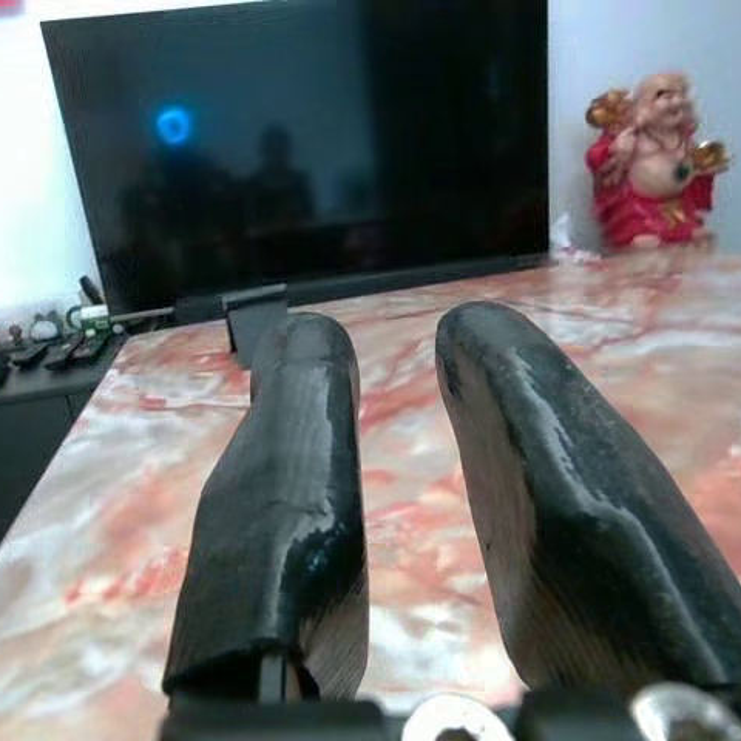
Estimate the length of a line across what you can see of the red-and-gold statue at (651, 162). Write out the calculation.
Physical size ≈ 31.0 cm
Edges: (593, 173), (724, 150)
Size in pixels = √((724 - 593)² + (173 - 150)²) = 133 px
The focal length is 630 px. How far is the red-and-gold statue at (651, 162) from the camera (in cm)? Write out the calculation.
Distance = focal length × physical size / size in pixels = 630 × 31.0 / 133 = 146.8 cm
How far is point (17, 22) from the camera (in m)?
1.288
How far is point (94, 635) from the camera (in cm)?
31.4
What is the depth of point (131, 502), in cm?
43.6
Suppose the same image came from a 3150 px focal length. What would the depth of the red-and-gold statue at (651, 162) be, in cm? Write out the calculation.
Distance = focal length × physical size / size in pixels = 3150 × 31.0 / 133 = 734.2 cm
